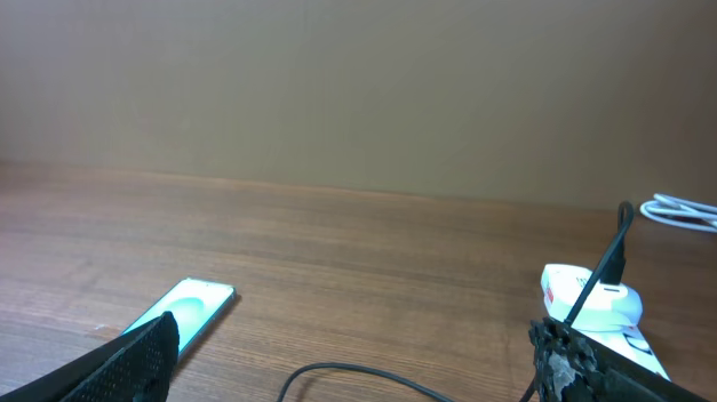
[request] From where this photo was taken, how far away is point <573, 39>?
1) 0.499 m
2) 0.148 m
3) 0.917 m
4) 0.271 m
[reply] 1
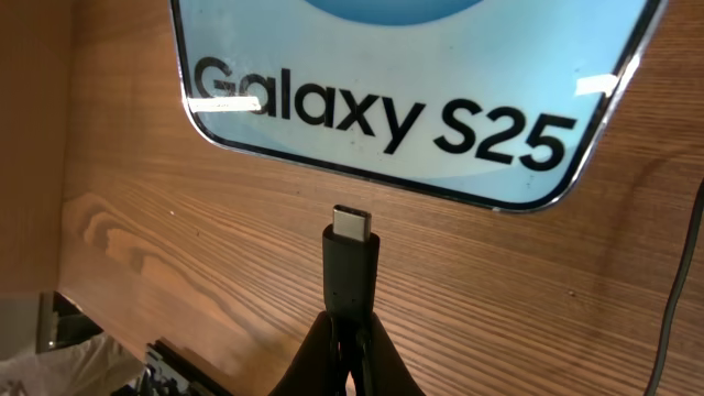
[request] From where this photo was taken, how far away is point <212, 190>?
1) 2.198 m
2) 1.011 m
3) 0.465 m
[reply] 3
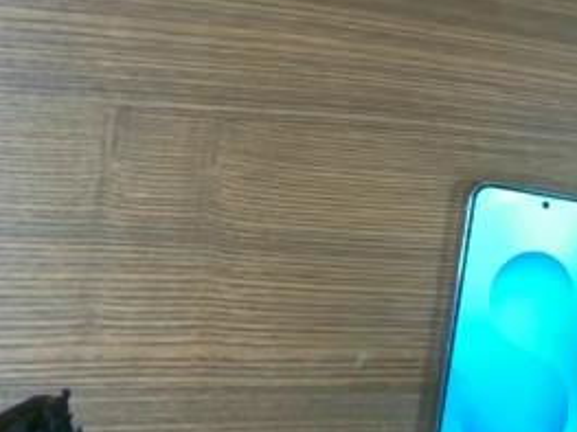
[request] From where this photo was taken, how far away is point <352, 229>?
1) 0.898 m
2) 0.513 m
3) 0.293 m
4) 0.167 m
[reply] 3
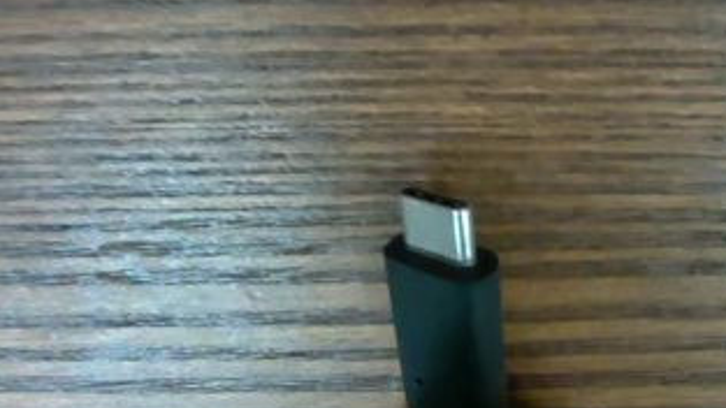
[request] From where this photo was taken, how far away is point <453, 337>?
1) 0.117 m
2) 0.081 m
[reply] 2
